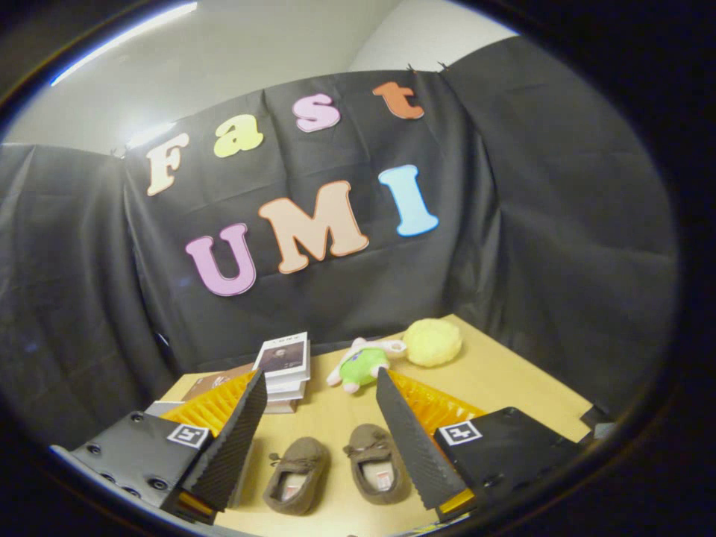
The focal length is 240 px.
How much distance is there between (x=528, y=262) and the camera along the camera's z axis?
2.391 ft

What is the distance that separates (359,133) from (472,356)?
38.31 inches

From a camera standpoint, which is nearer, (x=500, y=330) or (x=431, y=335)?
(x=431, y=335)

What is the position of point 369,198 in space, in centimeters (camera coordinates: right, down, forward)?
(4.9, -30.1, 88.9)

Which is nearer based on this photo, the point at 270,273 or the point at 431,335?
the point at 431,335

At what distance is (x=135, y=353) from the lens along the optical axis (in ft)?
2.138

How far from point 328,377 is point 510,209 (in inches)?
34.91

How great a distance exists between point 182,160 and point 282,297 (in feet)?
2.860

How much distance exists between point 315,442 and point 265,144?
1.120 meters

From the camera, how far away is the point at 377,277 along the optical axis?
3.050ft

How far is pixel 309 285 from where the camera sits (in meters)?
0.937

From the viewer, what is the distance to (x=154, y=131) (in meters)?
0.744

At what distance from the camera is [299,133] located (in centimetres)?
83.5

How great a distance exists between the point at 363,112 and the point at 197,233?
0.913m

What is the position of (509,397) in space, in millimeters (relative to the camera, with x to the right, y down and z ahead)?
(336, 303, 377)

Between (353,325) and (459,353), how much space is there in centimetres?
45.3

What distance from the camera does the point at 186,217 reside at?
2.767 feet

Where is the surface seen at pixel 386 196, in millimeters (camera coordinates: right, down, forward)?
(114, -311, 886)

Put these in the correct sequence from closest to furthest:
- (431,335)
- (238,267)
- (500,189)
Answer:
(431,335), (500,189), (238,267)

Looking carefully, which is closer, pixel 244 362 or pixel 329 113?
pixel 329 113

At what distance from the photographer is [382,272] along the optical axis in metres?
0.927

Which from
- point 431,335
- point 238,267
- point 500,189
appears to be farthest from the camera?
point 238,267

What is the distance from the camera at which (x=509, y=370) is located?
0.463m
